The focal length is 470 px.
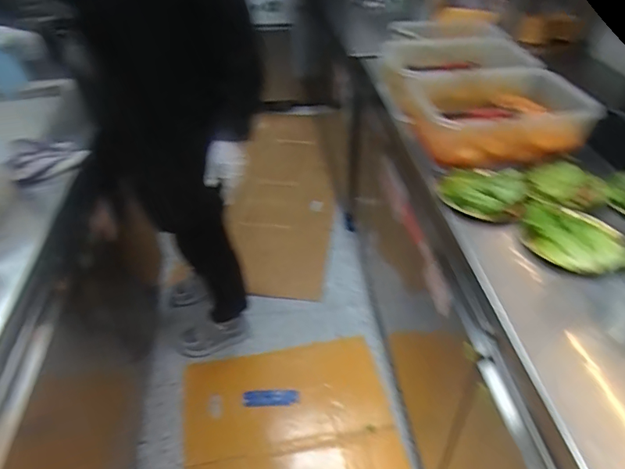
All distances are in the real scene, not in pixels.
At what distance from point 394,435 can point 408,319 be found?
378mm

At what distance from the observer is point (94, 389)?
1.328 meters

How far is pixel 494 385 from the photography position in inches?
29.10

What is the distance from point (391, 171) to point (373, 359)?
632mm

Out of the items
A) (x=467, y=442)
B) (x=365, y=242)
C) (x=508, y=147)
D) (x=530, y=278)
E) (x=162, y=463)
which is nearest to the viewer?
(x=530, y=278)

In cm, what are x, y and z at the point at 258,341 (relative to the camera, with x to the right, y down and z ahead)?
(-18.1, 35.6, 157.7)

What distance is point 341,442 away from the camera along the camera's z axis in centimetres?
133.6

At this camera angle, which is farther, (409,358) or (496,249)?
(409,358)

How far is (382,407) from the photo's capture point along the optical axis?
1466mm

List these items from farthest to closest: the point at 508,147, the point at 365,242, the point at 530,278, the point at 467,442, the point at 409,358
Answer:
the point at 365,242 → the point at 409,358 → the point at 467,442 → the point at 508,147 → the point at 530,278

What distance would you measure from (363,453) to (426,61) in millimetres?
1054

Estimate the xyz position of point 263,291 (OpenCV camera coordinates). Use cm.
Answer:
(-17.8, 20.7, 172.6)

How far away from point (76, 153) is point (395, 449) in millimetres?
1086

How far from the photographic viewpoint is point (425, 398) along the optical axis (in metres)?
1.313

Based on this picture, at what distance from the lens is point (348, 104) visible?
1716 millimetres

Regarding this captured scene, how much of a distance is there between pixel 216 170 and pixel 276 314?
761mm

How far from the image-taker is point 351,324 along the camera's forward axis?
162.3 cm

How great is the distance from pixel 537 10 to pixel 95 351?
1618 millimetres

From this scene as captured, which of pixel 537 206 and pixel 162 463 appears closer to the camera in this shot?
pixel 537 206

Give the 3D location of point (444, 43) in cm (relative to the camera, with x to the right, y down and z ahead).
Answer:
(33.4, -48.1, 119.2)

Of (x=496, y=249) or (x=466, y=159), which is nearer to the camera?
(x=496, y=249)

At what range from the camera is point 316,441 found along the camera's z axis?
1.339 meters

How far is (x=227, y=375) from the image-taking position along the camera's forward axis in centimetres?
148.4
